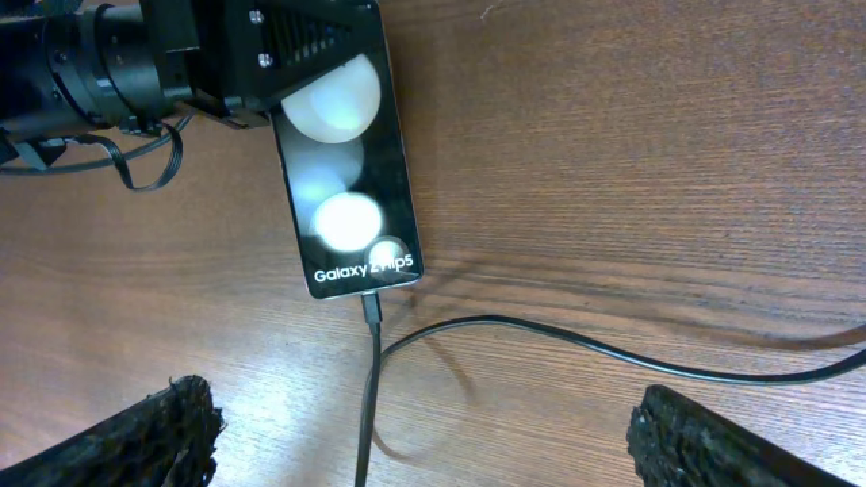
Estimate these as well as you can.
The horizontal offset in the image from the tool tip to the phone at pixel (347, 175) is 4.8 cm left.
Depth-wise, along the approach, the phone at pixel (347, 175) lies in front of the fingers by 17.0 cm.
